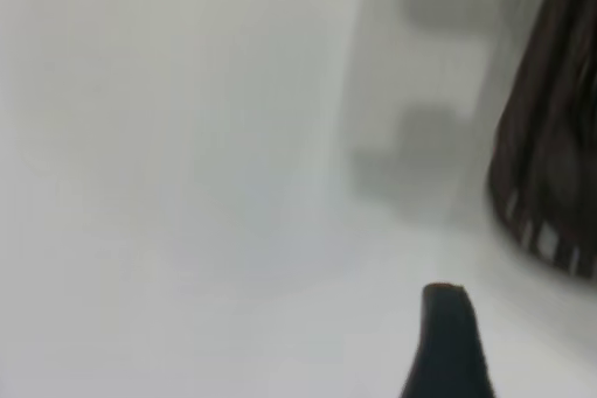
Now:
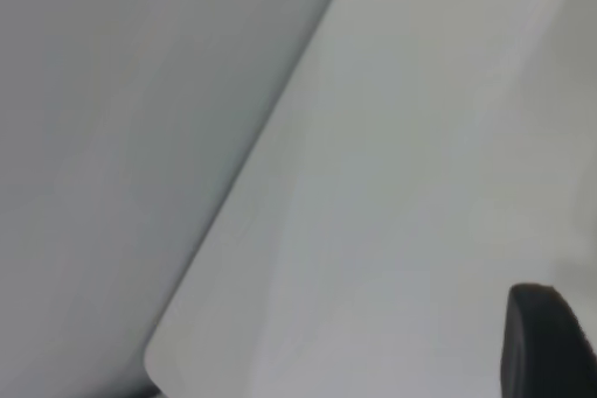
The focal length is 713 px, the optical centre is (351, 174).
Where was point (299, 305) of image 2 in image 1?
out of view
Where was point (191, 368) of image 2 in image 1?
out of view
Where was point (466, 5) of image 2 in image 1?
[151, 108]
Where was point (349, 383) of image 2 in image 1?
out of view
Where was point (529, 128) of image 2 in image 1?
[319, 272]
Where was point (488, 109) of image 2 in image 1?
[248, 258]
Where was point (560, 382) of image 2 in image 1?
on the gripper
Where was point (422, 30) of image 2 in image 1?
[98, 164]
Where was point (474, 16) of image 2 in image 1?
[171, 123]
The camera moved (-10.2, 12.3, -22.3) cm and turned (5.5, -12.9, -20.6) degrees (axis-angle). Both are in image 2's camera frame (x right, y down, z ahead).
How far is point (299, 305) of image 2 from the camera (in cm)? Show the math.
Match in image 1: out of view, so can't triangulate
Estimated depth ≈ 66.4 cm
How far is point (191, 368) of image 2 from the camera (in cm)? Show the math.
Match in image 1: out of view, so can't triangulate
Estimated depth ≈ 72.2 cm
